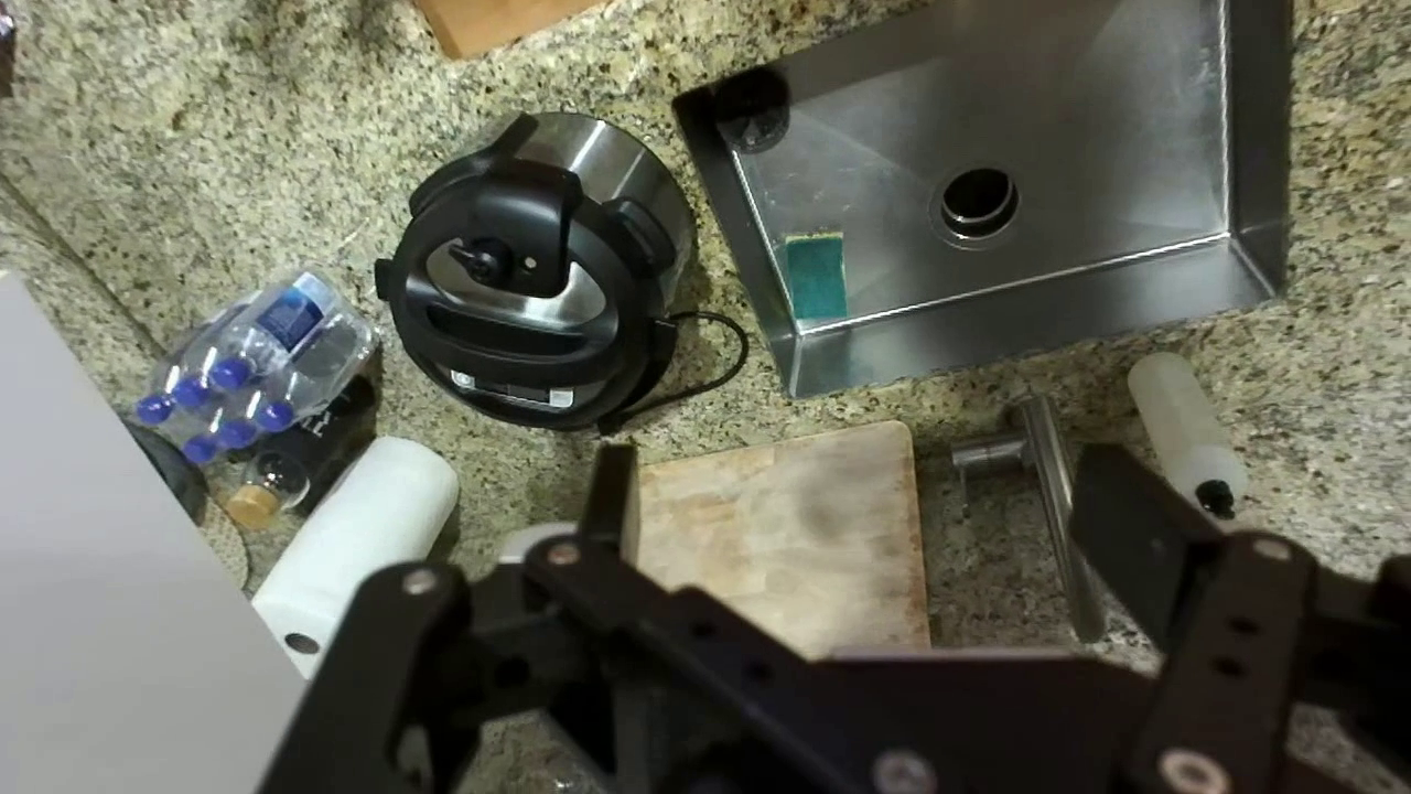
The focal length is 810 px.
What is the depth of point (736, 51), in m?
0.733
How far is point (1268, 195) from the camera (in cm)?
79.2
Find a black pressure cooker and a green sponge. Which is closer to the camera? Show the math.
Black pressure cooker: at (531, 271), depth ≈ 62.0 cm
Green sponge: at (816, 279), depth ≈ 103.6 cm
Compare the depths: 62.0 < 103.6
Closer to the camera: black pressure cooker
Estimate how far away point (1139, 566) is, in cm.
13.7
